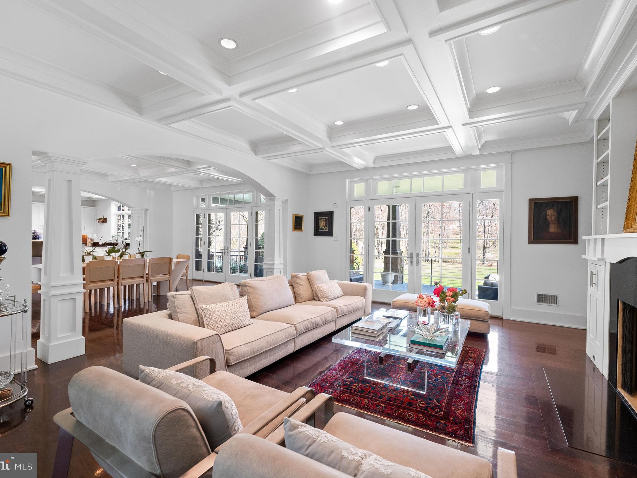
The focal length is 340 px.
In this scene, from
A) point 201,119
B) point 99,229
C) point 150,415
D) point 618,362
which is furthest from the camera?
point 99,229

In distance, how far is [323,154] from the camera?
5.81 meters

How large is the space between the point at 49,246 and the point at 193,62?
7.59 feet

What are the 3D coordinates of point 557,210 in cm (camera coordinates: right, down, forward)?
(346, -41, 490)

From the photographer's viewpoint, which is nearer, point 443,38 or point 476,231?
point 443,38

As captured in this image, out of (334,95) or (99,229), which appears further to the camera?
(99,229)

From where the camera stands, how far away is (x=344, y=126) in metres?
4.71

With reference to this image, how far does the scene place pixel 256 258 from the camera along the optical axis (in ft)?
26.5

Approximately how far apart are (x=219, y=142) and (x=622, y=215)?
4725 mm

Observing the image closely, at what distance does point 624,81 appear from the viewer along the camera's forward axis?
2.77m

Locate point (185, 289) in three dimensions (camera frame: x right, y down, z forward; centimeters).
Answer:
(-307, 117, 784)

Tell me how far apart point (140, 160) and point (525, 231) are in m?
6.69

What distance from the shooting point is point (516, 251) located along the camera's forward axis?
521 centimetres

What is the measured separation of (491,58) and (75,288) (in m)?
4.49

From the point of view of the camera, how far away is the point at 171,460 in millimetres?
1109

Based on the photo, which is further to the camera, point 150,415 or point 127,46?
point 127,46

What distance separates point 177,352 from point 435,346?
2.03 meters

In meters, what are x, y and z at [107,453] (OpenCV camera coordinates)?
(-0.77, 0.78, 1.23)

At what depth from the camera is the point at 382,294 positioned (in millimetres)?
6416

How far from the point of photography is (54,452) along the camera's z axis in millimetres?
1977

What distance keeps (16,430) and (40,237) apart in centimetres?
1042

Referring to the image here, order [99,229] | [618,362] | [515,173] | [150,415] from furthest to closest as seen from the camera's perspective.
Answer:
1. [99,229]
2. [515,173]
3. [618,362]
4. [150,415]

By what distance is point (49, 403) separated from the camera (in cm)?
254
